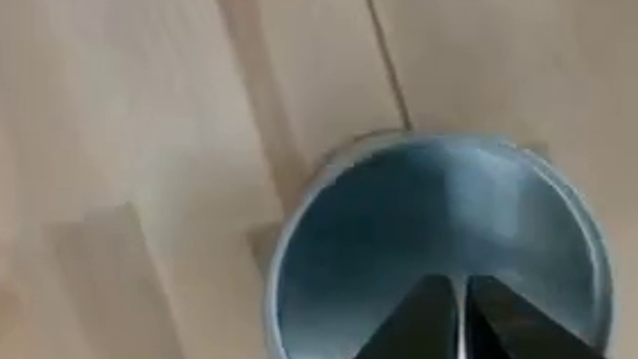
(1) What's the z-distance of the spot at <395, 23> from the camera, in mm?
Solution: About 239 millimeters.
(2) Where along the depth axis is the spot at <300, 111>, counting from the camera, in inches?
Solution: 9.5 inches.
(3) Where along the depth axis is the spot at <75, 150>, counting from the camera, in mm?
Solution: About 246 millimeters from the camera.
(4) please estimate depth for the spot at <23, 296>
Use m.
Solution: 0.249 meters, roughly.
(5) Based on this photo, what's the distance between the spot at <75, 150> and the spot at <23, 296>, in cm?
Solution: Straight line: 5.1 centimeters.
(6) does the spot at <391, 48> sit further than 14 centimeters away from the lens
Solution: Yes
